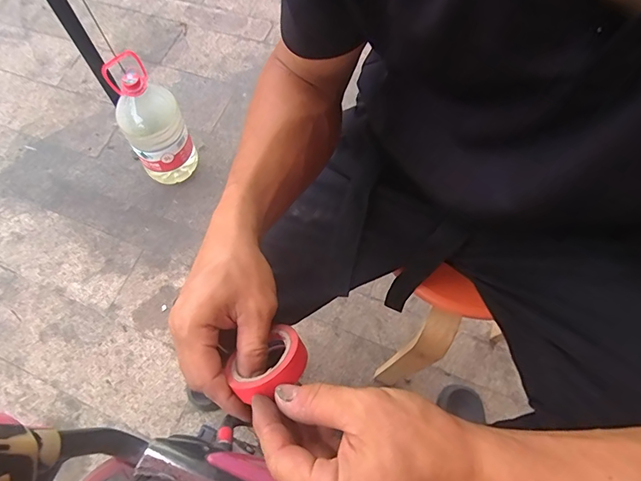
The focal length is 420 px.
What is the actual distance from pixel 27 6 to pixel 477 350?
70.39 inches

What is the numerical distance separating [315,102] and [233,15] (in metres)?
1.23

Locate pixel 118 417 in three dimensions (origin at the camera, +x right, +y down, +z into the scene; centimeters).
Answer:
(-45.5, 39.8, 89.4)

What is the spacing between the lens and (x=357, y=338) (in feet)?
3.28

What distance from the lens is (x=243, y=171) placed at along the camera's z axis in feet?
1.11

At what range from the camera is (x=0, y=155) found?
42.96 inches

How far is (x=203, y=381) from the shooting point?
0.882 feet

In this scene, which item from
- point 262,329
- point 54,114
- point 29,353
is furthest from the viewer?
point 54,114

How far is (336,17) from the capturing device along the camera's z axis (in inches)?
11.42

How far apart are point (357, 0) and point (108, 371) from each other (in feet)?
3.15

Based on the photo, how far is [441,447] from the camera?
21.6cm

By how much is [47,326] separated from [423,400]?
102.5cm

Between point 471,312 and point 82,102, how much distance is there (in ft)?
4.08

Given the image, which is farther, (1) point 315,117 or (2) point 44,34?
(2) point 44,34

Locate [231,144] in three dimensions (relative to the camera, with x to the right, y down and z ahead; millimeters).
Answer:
(-263, -278, 1181)

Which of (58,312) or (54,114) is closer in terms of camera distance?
(58,312)

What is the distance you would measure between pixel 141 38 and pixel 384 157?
122.8 centimetres

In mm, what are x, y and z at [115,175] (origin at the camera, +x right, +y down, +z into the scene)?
(-582, -185, 1115)

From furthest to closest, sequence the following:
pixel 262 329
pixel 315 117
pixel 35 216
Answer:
pixel 35 216 > pixel 315 117 > pixel 262 329

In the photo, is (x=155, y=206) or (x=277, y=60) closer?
(x=277, y=60)

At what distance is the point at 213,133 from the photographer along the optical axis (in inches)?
47.37

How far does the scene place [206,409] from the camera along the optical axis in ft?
2.98

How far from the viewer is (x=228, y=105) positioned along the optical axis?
4.087 ft
